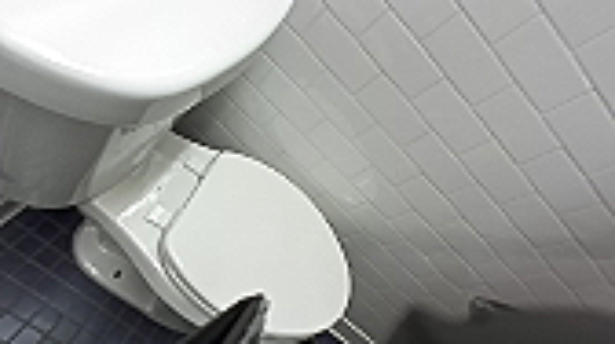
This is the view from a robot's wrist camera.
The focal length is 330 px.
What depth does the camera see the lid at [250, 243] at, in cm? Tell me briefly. The distance from the camera to the lid at [250, 243] is 68.7 cm.
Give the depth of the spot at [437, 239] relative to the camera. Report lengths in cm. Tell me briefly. The z-distance from the camera to the spot at [437, 239] is 81.7 cm.
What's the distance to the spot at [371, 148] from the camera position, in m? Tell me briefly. In this image, the depth of the spot at [371, 148] is roughly 0.722 m.
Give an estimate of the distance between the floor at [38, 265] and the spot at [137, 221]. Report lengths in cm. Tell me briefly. The floor at [38, 265] and the spot at [137, 221] sit about 44.4 cm from each other.
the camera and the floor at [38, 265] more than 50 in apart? no
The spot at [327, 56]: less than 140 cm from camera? yes
